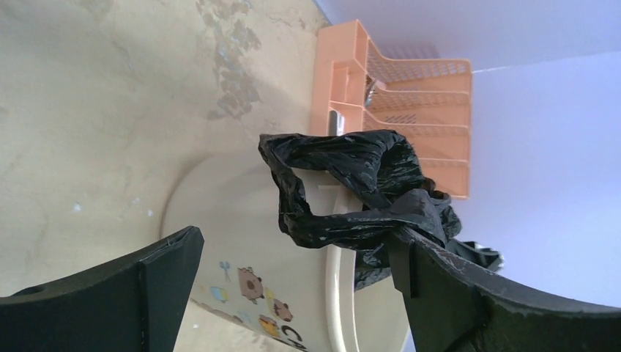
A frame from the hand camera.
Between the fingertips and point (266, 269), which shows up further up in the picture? the fingertips
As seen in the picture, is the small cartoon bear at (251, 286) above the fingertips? no
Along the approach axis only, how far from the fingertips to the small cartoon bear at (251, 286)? 3.3 cm
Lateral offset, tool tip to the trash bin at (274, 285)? left by 2.5 cm
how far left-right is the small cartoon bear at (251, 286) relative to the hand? left by 4.7 cm
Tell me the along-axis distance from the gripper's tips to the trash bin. 2.7 cm
